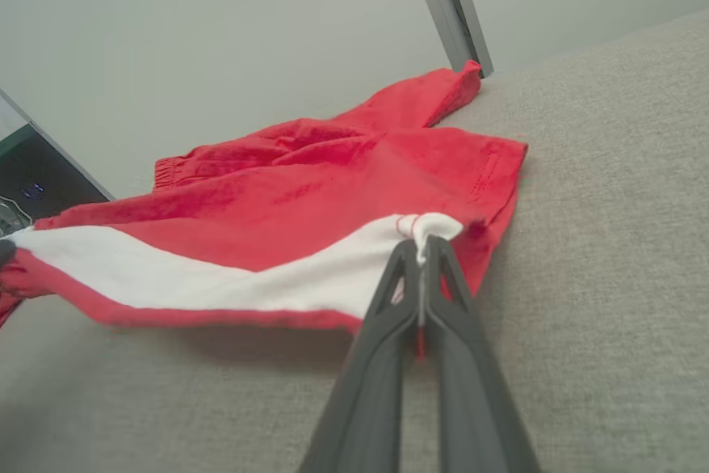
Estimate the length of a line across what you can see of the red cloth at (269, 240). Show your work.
Physical size ~ 22.6 cm
Edge pixels: (74, 304), (522, 159)
Size in the image = sqrt((522 - 74)**2 + (304 - 159)**2) = 471 px
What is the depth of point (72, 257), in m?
0.21
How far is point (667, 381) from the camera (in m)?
0.11
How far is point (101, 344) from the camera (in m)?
0.26
